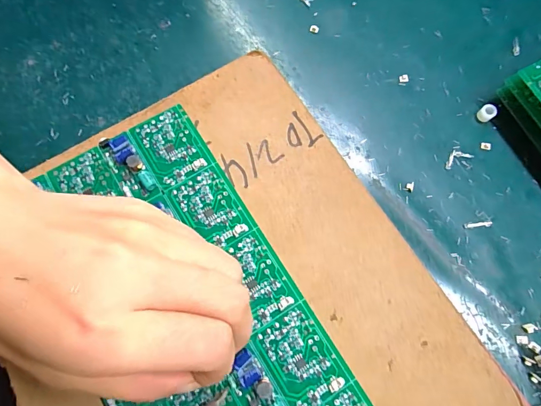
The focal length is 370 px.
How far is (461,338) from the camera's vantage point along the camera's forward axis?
0.639 feet

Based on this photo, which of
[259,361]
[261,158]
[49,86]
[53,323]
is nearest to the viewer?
[53,323]

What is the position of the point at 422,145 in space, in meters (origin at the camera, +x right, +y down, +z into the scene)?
(0.101, -0.038, 0.245)

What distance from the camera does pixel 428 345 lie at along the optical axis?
0.637 feet

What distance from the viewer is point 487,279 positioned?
0.220 m

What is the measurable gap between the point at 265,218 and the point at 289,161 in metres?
0.038

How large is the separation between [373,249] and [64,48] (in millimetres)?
253

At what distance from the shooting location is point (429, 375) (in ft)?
0.624

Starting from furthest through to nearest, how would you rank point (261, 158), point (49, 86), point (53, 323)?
point (49, 86) → point (261, 158) → point (53, 323)

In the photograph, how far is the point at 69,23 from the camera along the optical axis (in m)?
0.272

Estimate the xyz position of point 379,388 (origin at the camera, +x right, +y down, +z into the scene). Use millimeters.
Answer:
(56, 95, 188)

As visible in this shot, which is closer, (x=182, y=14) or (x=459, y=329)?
(x=459, y=329)

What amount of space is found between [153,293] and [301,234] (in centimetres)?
10.4

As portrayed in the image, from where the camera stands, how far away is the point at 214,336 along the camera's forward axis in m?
0.133

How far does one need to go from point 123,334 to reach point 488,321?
0.656 feet

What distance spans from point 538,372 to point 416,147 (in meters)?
0.147

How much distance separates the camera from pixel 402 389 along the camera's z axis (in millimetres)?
188

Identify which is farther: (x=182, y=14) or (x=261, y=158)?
(x=182, y=14)

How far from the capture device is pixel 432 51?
26.6cm

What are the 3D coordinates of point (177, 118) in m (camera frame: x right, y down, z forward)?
(-0.055, -0.050, 0.220)

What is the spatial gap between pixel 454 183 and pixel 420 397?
130 millimetres

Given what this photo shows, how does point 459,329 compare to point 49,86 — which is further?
point 49,86

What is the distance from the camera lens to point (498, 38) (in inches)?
10.66
